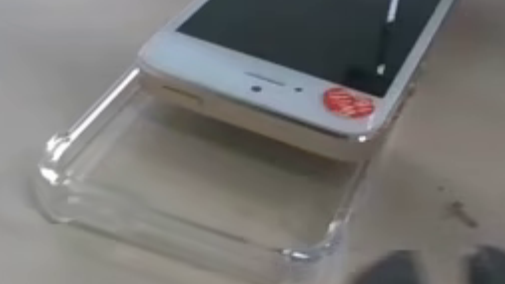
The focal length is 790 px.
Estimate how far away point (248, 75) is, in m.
0.156
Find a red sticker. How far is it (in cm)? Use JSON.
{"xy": [342, 101], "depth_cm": 15.6}
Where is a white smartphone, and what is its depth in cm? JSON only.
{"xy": [302, 49], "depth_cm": 16.7}
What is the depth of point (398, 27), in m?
0.183
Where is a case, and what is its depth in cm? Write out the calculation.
Location: (174, 181)
Edge pixels: (61, 134), (346, 228)
Apparent size = sqrt((346 - 61)^2 + (228 - 134)^2) = 300 px
Actual size: about 5.6 cm
Depth = focal length * actual size / apparent size = 790 * 5.6 / 300 = 14.7 cm
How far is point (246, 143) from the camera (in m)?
0.158
